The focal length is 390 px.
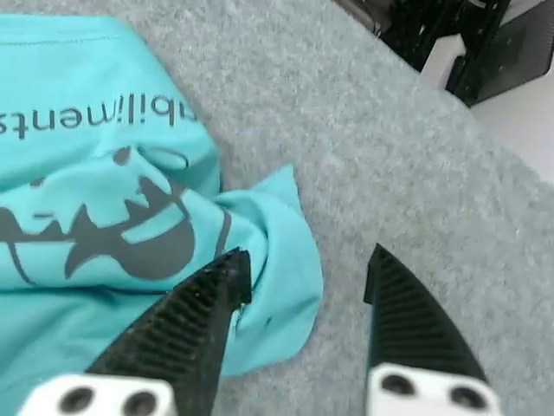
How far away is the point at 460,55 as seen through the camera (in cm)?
93.2

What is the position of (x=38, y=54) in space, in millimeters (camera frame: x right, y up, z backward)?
(-137, 87, -231)

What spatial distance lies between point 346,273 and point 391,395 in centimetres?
19.7

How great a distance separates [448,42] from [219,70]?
0.88 meters

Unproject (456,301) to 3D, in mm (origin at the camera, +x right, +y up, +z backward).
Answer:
(135, -72, -288)

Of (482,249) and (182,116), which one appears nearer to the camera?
(182,116)

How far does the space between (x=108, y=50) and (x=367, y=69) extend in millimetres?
179

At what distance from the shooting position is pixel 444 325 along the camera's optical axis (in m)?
0.09

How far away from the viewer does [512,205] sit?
31.3 centimetres

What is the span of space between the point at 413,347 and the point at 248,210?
14.4cm

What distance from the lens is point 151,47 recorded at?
0.25 metres

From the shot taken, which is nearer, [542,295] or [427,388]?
[427,388]

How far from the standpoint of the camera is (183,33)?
258 mm

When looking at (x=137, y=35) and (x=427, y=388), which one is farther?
(x=137, y=35)

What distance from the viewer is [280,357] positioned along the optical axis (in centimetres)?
24.3

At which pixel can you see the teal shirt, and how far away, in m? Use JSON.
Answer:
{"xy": [104, 199], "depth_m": 0.194}

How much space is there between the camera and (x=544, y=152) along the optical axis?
64.7 cm

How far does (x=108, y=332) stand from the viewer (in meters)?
0.19
